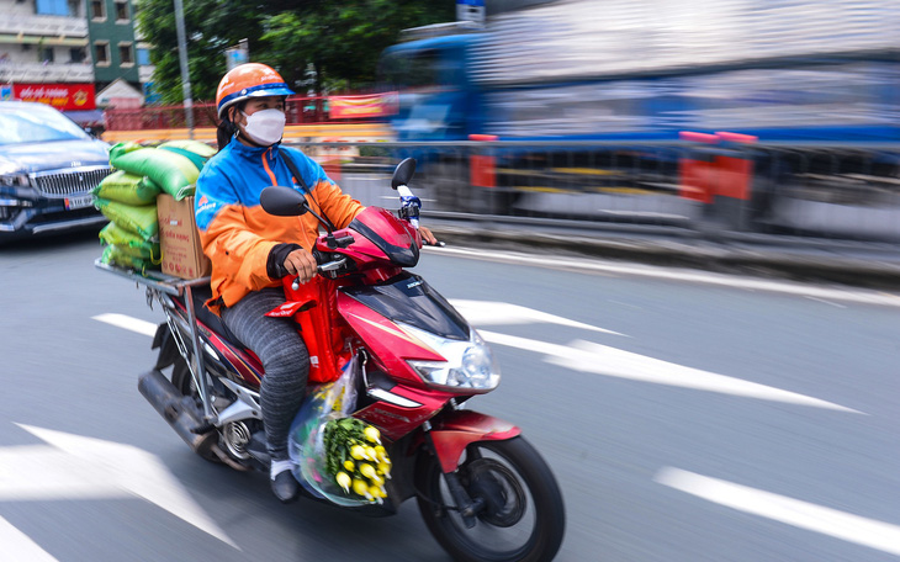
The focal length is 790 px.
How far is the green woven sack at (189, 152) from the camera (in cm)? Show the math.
Edges: (159, 144), (202, 168)
Actual size: about 21.9 cm
Apparent size = sqrt((202 - 159)^2 + (168 - 144)^2) = 49 px
Depth = focal length * actual size / apparent size = 790 * 21.9 / 49 = 353.1 cm
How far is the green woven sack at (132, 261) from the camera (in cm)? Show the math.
Edges: (104, 248), (157, 267)
Actual size: about 26.3 cm
Apparent size = sqrt((157 - 104)^2 + (267 - 248)^2) = 56 px
Depth = focal length * actual size / apparent size = 790 * 26.3 / 56 = 371.0 cm
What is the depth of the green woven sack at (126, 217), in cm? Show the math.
Edges: (94, 205), (156, 212)
Actual size: about 28.0 cm
Apparent size = sqrt((156 - 94)^2 + (212 - 205)^2) = 62 px
Depth = focal length * actual size / apparent size = 790 * 28.0 / 62 = 356.8 cm
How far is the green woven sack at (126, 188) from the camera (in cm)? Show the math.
Edges: (100, 182), (157, 195)
Actual size: about 26.3 cm
Apparent size = sqrt((157 - 100)^2 + (195 - 182)^2) = 58 px
Depth = focal length * actual size / apparent size = 790 * 26.3 / 58 = 358.2 cm
